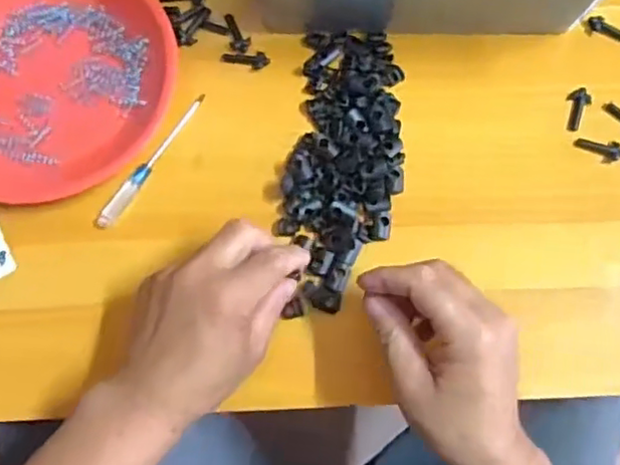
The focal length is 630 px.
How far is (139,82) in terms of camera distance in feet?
1.594

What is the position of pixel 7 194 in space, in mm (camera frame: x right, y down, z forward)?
(-215, -27, 462)

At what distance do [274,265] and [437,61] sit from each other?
215mm

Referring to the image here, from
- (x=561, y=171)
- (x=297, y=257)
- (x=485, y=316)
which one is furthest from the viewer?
(x=561, y=171)

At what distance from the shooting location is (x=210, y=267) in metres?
0.375

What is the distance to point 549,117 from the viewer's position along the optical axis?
467 millimetres

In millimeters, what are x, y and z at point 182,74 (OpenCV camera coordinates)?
(-97, -121, 486)

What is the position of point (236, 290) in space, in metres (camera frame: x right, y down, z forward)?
(-0.042, 0.034, 0.368)

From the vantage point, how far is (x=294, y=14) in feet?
1.617

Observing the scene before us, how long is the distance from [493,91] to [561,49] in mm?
64

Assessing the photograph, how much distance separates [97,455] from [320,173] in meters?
0.228

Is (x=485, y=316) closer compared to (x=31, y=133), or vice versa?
(x=485, y=316)

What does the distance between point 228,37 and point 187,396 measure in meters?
0.279

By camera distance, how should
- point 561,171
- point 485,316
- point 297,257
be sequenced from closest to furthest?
point 485,316, point 297,257, point 561,171

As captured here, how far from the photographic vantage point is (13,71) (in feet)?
1.625

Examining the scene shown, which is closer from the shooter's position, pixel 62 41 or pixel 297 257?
pixel 297 257

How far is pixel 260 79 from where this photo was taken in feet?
1.593

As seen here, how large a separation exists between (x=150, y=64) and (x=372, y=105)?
172mm

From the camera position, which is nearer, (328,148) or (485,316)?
(485,316)

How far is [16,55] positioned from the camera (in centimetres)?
49.7

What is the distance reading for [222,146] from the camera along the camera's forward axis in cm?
48.3

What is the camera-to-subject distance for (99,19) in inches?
19.55

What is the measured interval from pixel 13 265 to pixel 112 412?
0.162m
